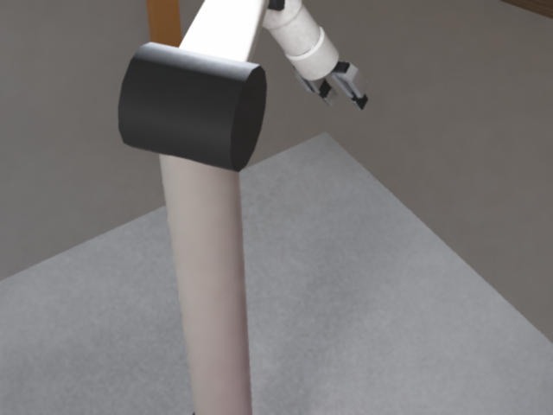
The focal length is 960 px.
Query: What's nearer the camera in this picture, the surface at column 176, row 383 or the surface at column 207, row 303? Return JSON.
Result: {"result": "surface at column 207, row 303"}
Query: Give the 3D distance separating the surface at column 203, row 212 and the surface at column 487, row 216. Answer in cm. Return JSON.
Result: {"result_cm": 198}
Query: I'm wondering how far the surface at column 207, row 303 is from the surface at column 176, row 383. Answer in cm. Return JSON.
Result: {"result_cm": 57}
